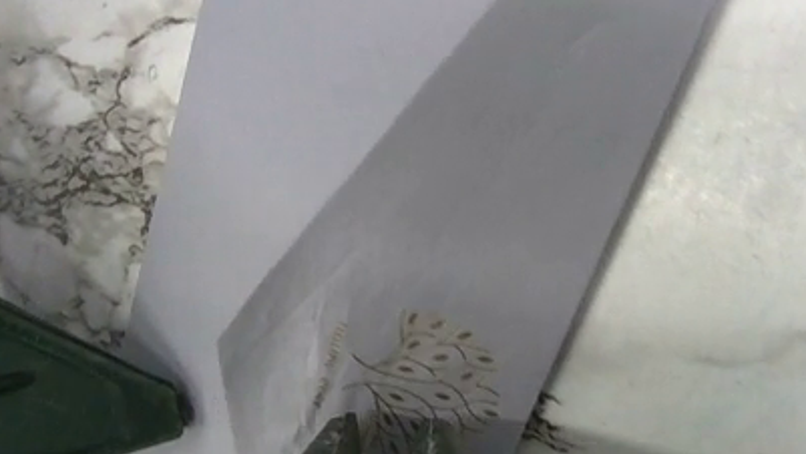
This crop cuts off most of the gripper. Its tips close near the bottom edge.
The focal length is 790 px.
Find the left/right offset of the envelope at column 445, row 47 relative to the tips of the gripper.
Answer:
0.011 meters right
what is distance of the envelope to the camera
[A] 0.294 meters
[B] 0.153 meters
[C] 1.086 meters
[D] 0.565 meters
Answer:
B
